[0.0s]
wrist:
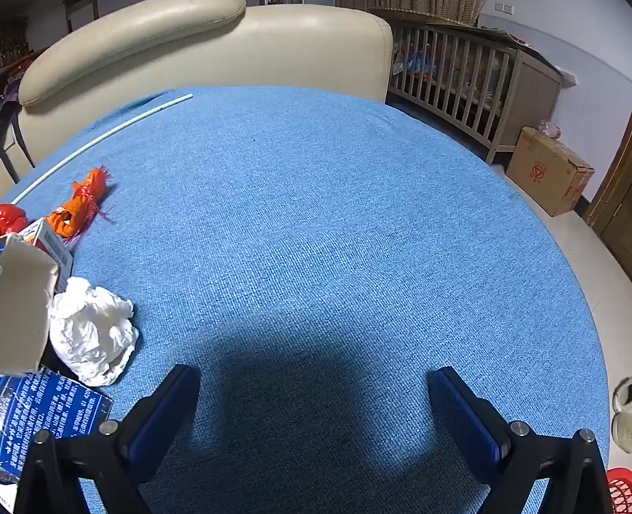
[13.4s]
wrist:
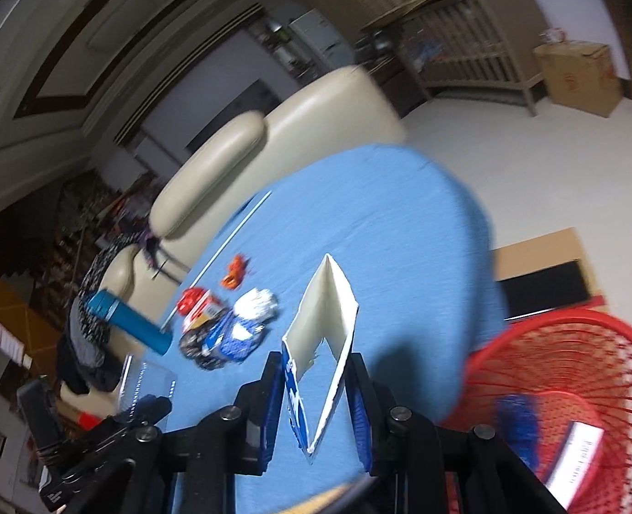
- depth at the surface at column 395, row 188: 39.0 cm
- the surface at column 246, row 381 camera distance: 32.1 cm
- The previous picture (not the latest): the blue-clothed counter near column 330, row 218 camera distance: 16.2 cm
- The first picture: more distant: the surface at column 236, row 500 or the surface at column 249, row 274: the surface at column 249, row 274
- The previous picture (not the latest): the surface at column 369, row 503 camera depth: 6.7 cm
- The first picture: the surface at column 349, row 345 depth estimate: 10.9 cm
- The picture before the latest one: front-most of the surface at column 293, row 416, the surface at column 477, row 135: the surface at column 293, row 416
